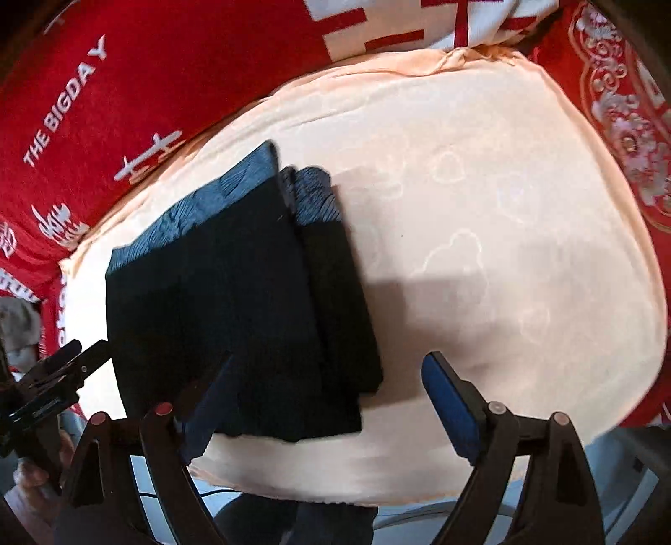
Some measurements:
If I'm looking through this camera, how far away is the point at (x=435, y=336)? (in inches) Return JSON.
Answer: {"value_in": 7.9}
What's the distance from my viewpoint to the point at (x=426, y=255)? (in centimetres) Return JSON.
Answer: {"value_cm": 20.7}
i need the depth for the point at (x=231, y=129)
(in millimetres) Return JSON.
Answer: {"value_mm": 286}
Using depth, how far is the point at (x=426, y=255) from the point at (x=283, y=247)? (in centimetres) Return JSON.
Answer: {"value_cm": 12.0}
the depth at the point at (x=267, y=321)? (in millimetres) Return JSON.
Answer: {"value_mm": 160}
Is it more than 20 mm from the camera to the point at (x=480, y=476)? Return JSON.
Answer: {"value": true}
